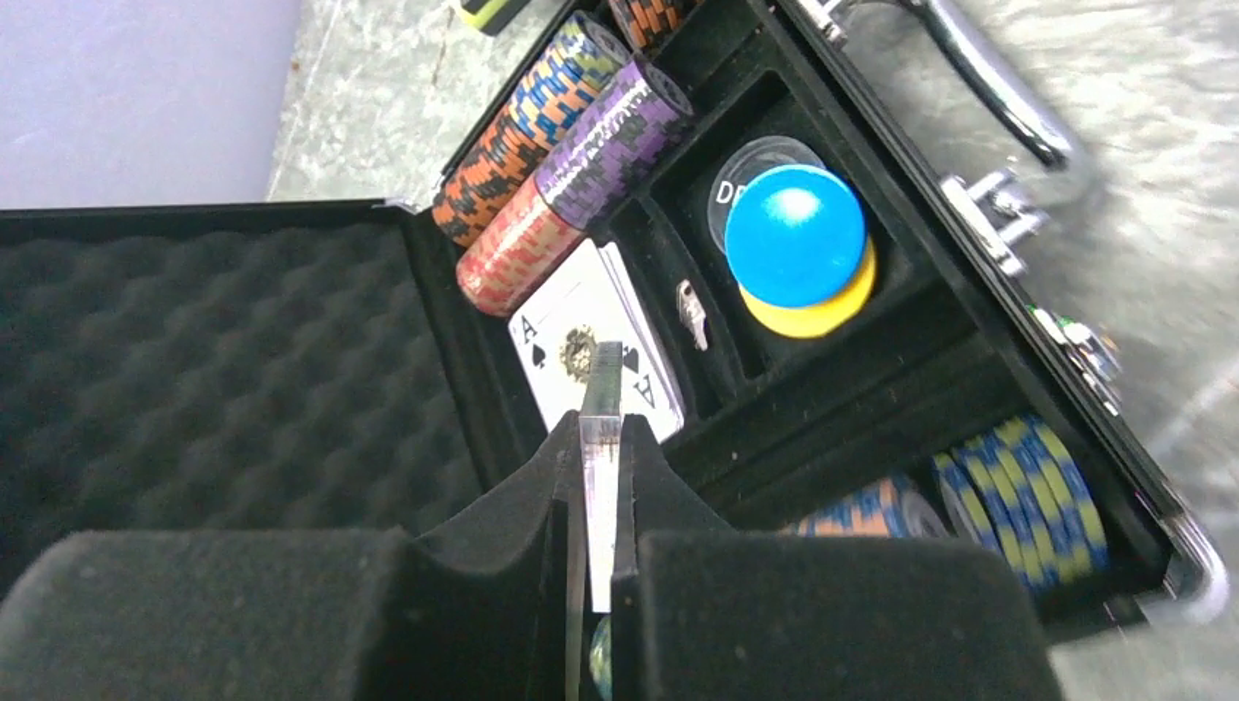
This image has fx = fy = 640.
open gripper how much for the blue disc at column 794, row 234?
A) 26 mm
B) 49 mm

B) 49 mm

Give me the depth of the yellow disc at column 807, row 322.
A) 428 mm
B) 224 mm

B) 224 mm

